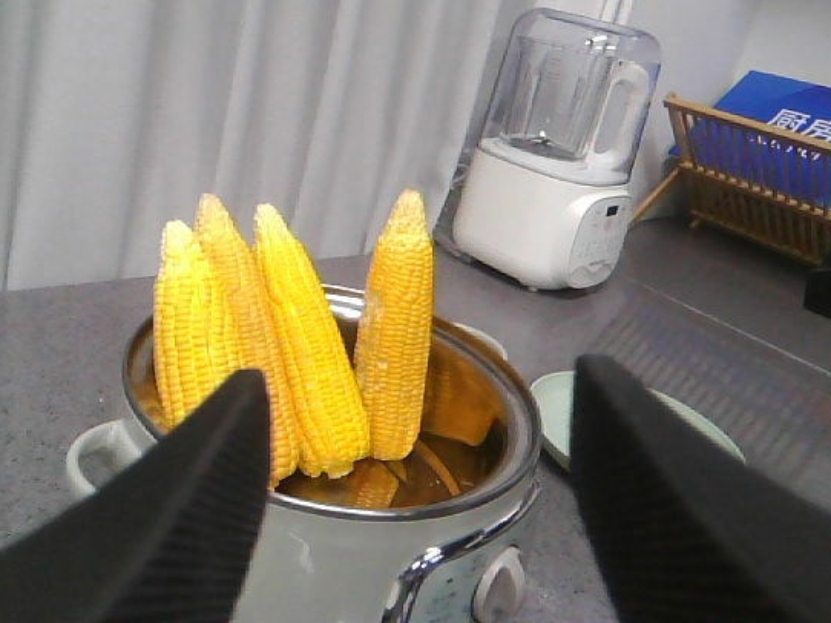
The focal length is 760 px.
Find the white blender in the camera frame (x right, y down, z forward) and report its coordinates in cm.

(16.2, -1.8, 97.2)

